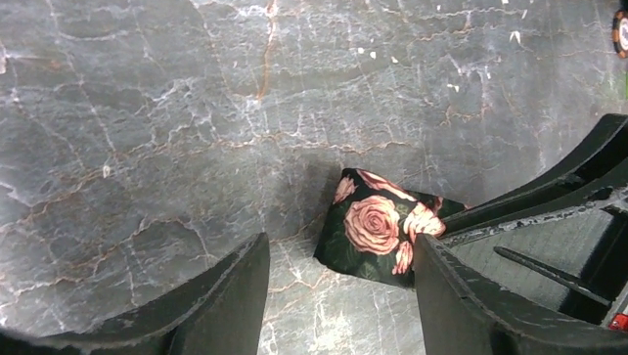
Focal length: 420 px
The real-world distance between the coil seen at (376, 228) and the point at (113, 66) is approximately 103 mm.
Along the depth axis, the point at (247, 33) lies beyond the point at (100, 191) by 26 mm.
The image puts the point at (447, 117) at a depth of 224 mm.
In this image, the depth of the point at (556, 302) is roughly 173 mm.
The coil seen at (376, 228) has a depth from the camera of 157 mm.
